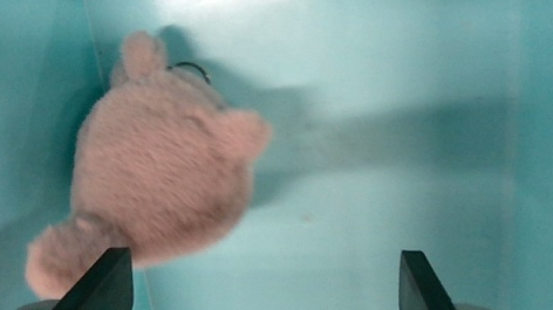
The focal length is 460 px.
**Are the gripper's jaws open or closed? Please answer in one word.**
Open

**If I'm the end effector, what's the offset to the small pinkish-grey plush toy at pixel x=157, y=170 from my fingertips? Tell me briefly.**
45 mm left, 34 mm up and 22 mm forward.

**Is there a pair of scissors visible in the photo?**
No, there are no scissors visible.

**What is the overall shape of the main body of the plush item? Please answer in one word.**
Round

